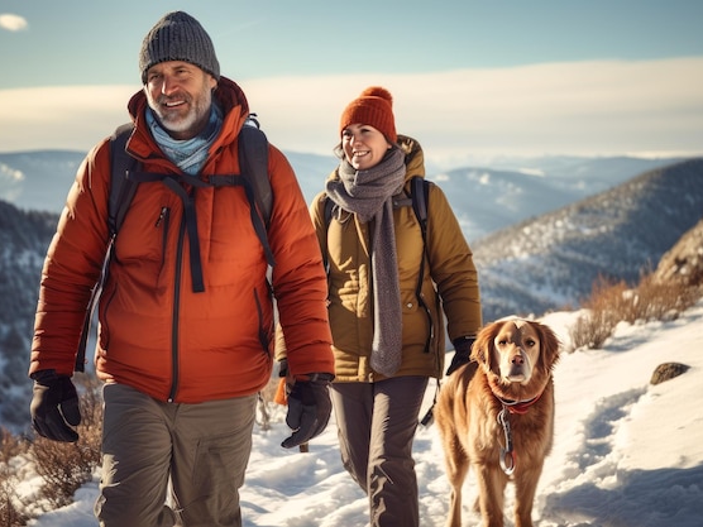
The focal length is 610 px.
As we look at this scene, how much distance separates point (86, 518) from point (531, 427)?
111 inches

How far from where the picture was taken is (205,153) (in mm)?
2304

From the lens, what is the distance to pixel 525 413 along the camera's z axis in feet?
9.45

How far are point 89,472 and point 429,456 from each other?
8.71 ft

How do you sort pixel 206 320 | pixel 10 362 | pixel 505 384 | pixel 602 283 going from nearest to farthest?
pixel 206 320
pixel 505 384
pixel 602 283
pixel 10 362

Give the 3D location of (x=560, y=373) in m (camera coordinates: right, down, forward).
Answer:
(2.24, 1.18, 6.49)

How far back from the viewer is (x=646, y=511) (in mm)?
3006

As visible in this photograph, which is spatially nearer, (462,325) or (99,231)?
(99,231)

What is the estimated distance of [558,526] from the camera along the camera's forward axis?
3.18 metres

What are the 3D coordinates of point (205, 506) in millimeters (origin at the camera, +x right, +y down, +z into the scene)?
(-567, 944, 2386)

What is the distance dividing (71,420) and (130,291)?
590 mm

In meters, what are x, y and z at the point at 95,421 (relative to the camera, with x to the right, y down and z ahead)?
(-2.21, 1.37, 5.32)

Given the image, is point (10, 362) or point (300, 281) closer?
point (300, 281)

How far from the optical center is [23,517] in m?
3.91

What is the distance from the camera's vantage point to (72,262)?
7.72 ft

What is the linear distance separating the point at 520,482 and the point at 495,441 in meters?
0.25

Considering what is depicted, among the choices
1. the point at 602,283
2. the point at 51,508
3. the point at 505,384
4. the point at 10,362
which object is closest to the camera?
the point at 505,384

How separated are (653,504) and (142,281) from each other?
2.67 m

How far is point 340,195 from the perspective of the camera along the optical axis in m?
3.27

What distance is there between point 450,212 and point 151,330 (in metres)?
1.70

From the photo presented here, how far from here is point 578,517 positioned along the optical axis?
3.23 meters

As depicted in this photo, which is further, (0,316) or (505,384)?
(0,316)

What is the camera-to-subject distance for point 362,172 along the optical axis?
3.25m
